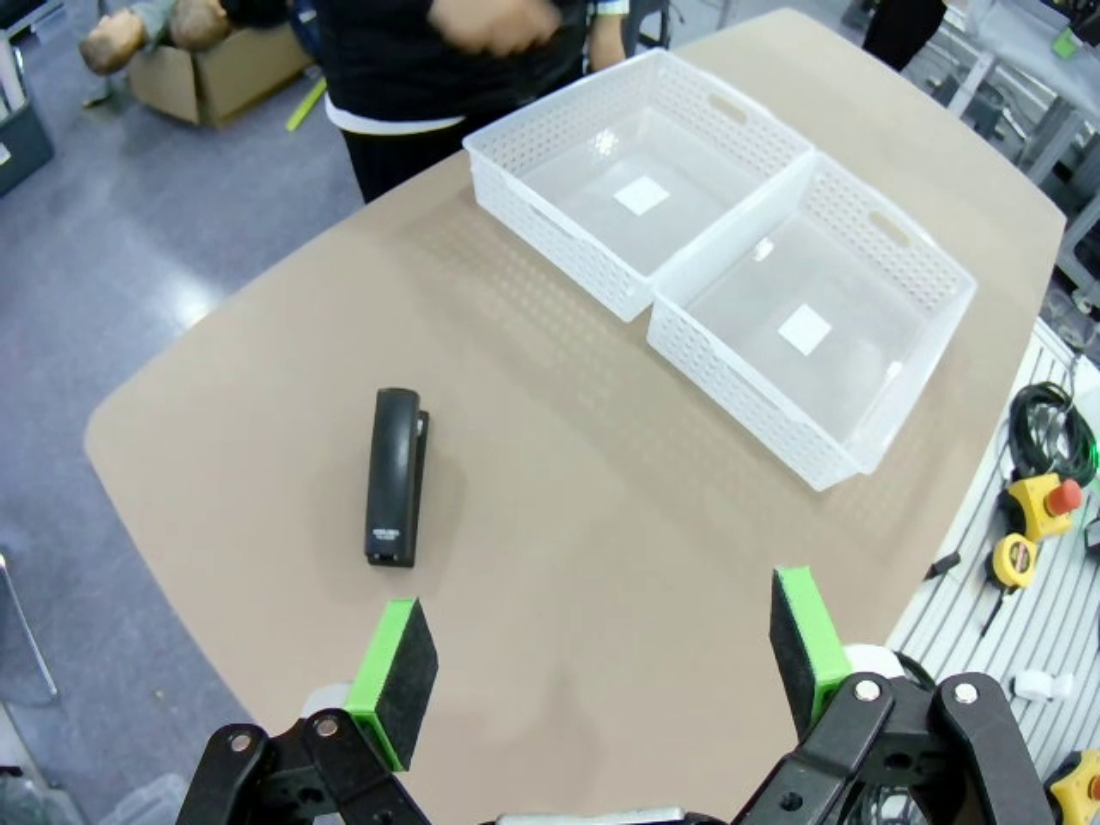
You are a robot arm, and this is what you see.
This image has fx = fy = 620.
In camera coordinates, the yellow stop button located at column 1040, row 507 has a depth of 58 centimetres.
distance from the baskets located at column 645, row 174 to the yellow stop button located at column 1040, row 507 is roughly 61 centimetres
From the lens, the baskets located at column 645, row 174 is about 61 centimetres away.
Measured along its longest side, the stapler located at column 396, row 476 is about 12 centimetres.
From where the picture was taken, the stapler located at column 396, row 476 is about 40 centimetres away.
